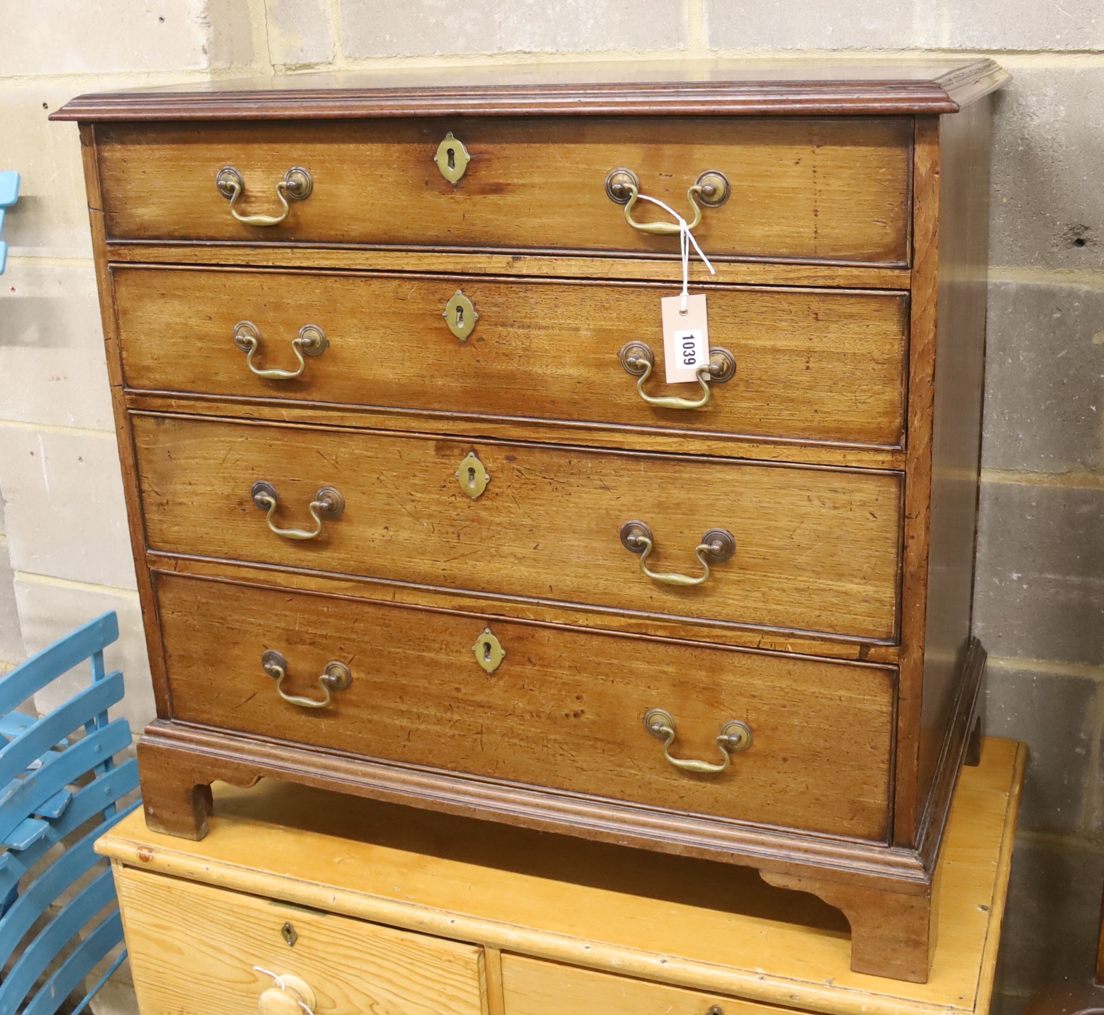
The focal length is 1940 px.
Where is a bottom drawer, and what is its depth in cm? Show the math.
Location: (538, 701)
Endpoints: (162, 635), (885, 756)
Size in pixels = √((885 - 162)² + (756 - 635)²) = 733 px
Physical size ≈ 72.2 cm
Depth = focal length · physical size / size in pixels = 1940 · 72.2 / 733 = 191.1 cm
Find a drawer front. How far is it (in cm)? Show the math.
Location: (521, 183)
Endpoints: (102, 178), (908, 189)
Size in pixels = √((908 - 102)² + (189 - 178)²) = 806 px
Physical size ≈ 72.4 cm
Depth = focal length · physical size / size in pixels = 1940 · 72.4 / 806 = 174.3 cm
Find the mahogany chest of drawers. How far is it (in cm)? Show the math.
Location: (552, 465)
Endpoints: (95, 246), (969, 624)
Size in pixels = √((969 - 95)² + (624 - 246)²) = 952 px
Physical size ≈ 89.7 cm
Depth = focal length · physical size / size in pixels = 1940 · 89.7 / 952 = 182.8 cm
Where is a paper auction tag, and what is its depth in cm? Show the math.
Location: (685, 338)
Endpoints: (683, 383), (687, 297)
Size in pixels = √((687 - 683)² + (383 - 297)²) = 86 px
Physical size ≈ 7.7 cm
Depth = focal length · physical size / size in pixels = 1940 · 7.7 / 86 = 173.7 cm
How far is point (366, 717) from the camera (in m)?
2.00
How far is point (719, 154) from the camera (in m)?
1.67
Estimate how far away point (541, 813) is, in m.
1.92
